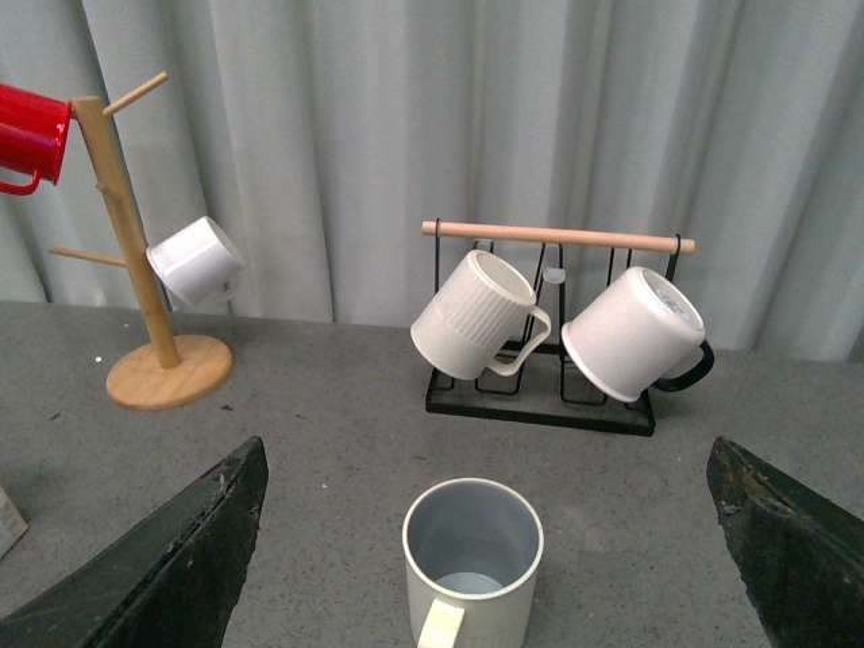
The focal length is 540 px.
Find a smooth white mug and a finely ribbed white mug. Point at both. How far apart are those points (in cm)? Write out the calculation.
Smooth white mug: pixel (633, 334), depth ~ 44.0 cm
Finely ribbed white mug: pixel (473, 315), depth ~ 46.9 cm
Gap in the image plane ~ 13.1 cm
Depth gap = 46.9 - 44.0 = 2.9 cm
Total distance = sqrt(gap in the image plane**2 + depth gap**2) = sqrt(13.1**2 + 2.9**2) = 13.4 cm
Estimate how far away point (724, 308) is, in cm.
64.9
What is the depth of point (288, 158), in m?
0.584
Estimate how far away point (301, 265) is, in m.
0.664
